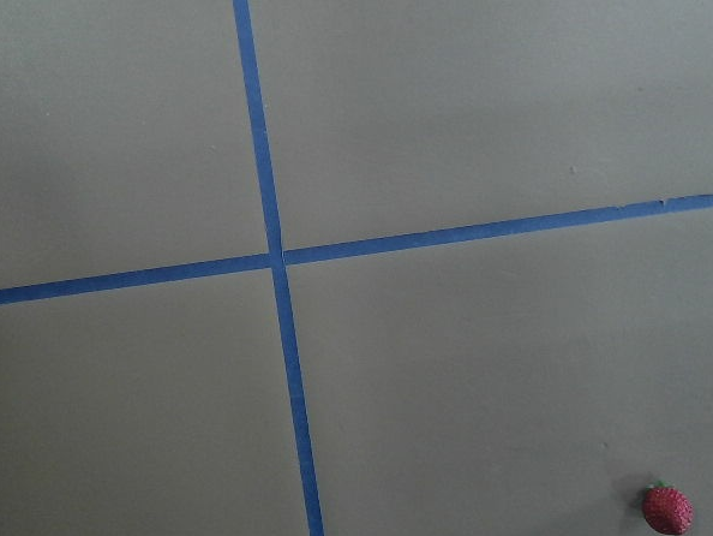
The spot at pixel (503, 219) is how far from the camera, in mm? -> 379
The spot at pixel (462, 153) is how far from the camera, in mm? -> 377
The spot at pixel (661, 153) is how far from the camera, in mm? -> 381
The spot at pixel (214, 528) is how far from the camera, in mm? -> 378
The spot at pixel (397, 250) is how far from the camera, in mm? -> 377
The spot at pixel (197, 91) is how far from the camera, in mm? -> 370
